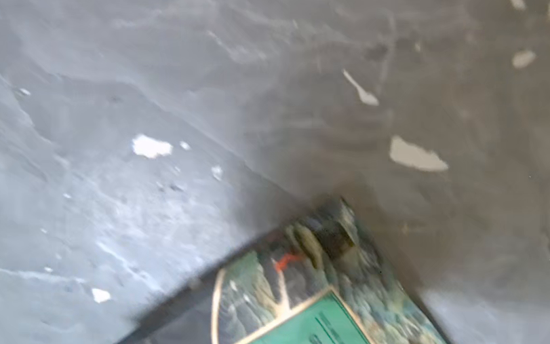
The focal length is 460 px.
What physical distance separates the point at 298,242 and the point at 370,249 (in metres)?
0.02

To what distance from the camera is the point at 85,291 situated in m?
0.16

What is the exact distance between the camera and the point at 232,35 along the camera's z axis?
0.427 feet

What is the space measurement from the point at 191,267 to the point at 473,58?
0.10m

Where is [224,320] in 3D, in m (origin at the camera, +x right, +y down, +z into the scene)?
(-0.016, 0.044, 0.147)

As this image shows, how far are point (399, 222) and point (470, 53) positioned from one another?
48mm

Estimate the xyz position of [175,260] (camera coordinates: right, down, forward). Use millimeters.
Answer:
(-33, 27, 152)

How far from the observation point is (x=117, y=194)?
0.488ft

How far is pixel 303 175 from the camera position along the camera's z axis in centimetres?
13.8

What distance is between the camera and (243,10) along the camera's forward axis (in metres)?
0.13

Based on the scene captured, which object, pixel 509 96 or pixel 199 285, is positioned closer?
pixel 509 96

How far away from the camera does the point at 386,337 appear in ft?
0.47

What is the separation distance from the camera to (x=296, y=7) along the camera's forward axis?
0.13m

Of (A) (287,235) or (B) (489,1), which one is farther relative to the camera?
(A) (287,235)

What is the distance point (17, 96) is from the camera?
145 millimetres

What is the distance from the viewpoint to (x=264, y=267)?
142 mm

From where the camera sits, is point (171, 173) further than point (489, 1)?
Yes

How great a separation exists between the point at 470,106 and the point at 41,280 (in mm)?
151

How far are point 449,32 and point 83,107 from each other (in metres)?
0.11

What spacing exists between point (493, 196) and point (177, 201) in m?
0.09

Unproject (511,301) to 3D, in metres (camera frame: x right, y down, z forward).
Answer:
(0.069, 0.035, 0.140)
